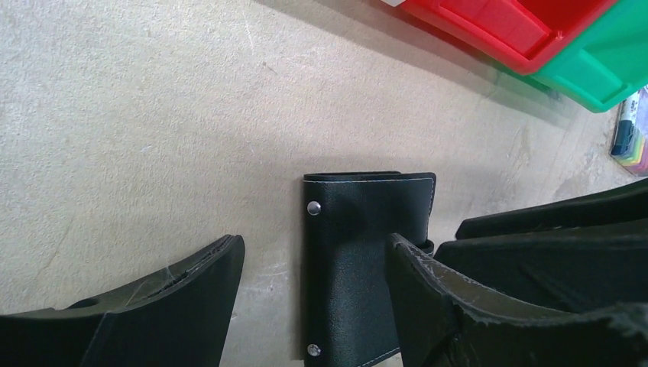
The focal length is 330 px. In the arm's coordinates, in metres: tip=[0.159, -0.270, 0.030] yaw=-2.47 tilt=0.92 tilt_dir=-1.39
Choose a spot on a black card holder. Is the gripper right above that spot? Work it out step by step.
Black card holder: at (363, 206)
Going straight down, the gripper lands at: (289, 233)
Offset right in the image ≈ 0.032 m
Offset up in the image ≈ 0.014 m
Image right, in the arm's axes = (cos(yaw), sin(yaw)) = (cos(-2.47), sin(-2.47)) = (-0.783, -0.622)
Image up, in the arm's axes = (-sin(yaw), cos(yaw)) = (0.622, -0.783)
Move = offset right * image right + offset up * image up = 0.032 * (-0.783, -0.622) + 0.014 * (0.622, -0.783) = (-0.016, -0.031) m
Target = tip + move = (0.159, -0.270) + (-0.016, -0.031) = (0.143, -0.301) m
Distance to move = sqrt((-0.016)^2 + (-0.031)^2) = 0.035 m
Lined up (within 0.02 m)? 0.035 >= 0.02, so no
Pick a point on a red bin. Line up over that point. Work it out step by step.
Red bin: at (520, 30)
Going straight down, the gripper lands at: (289, 233)
Offset right in the image ≈ 0.126 m
Offset up in the image ≈ 0.115 m
Image right, in the arm's axes = (cos(yaw), sin(yaw)) = (cos(-2.47), sin(-2.47)) = (-0.783, -0.622)
Image up, in the arm's axes = (-sin(yaw), cos(yaw)) = (0.622, -0.783)
Move = offset right * image right + offset up * image up = 0.126 * (-0.783, -0.622) + 0.115 * (0.622, -0.783) = (-0.027, -0.168) m
Target = tip + move = (0.159, -0.270) + (-0.027, -0.168) = (0.132, -0.438) m
Distance to move = sqrt((-0.027)^2 + (-0.168)^2) = 0.170 m
Lined up already (within 0.02 m)? 0.170 >= 0.02, so no
